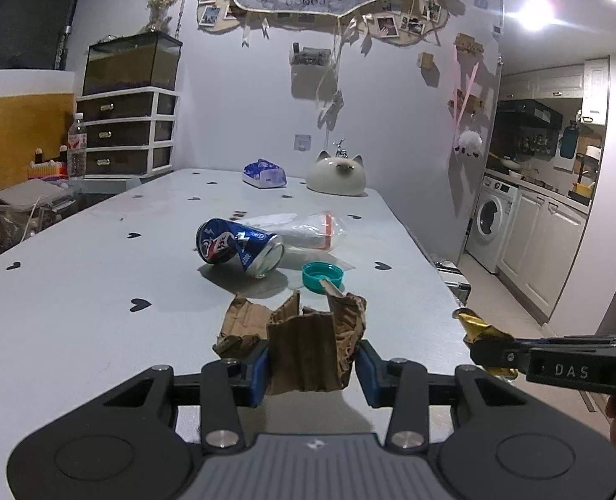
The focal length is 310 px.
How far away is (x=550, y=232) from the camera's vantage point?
176.2 cm

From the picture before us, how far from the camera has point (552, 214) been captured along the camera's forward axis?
174.1 cm

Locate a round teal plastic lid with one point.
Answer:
[322, 275]

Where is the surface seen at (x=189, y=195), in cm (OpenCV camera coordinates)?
(-28.7, -13.6, 72.1)

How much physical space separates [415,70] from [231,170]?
748mm

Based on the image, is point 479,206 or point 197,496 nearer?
point 197,496

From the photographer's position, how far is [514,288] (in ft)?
7.148

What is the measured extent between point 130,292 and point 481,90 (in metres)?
1.208

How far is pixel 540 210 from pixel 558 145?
95.8cm

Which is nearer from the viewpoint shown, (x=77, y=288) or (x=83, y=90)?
(x=77, y=288)

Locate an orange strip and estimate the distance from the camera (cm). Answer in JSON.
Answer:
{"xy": [328, 231], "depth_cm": 40.9}

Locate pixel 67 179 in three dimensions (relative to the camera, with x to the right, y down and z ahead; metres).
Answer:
(-0.808, -0.256, 0.811)

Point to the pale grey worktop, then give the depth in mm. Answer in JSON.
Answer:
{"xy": [84, 304], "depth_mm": 270}

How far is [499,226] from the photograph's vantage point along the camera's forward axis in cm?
245.2

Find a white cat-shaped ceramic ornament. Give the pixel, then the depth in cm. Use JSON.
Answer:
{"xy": [337, 176], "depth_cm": 87.2}

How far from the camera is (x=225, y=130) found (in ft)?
3.409

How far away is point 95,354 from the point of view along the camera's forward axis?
0.211m

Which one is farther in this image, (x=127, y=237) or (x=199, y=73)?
(x=199, y=73)

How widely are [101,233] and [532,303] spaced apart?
2501 mm

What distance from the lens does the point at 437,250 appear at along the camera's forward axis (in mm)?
1150

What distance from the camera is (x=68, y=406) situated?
6.09 inches
